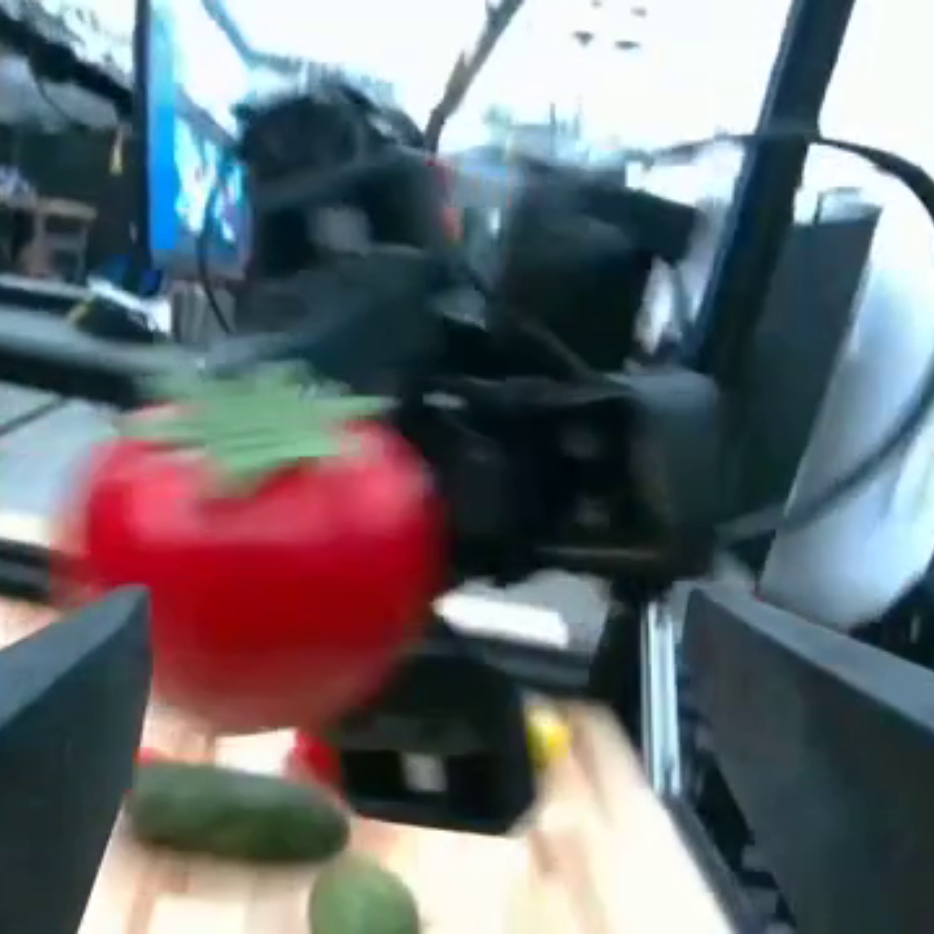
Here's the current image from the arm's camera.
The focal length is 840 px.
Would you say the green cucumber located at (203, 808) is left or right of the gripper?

Left

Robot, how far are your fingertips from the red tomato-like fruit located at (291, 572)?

About 5 centimetres

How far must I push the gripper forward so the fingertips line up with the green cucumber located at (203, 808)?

About 26 centimetres

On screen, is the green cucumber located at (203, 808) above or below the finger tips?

Below

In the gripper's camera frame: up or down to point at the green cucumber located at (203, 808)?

Down

